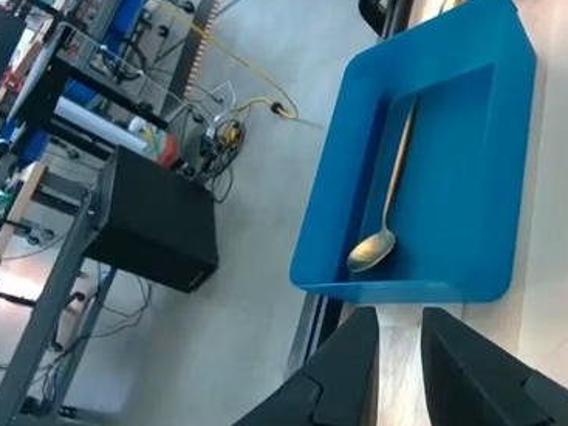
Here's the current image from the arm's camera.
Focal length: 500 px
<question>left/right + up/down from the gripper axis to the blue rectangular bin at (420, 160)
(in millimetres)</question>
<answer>It's 52 millimetres right and 38 millimetres down.</answer>
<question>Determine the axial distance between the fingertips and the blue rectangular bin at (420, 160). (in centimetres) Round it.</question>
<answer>39 centimetres forward.</answer>
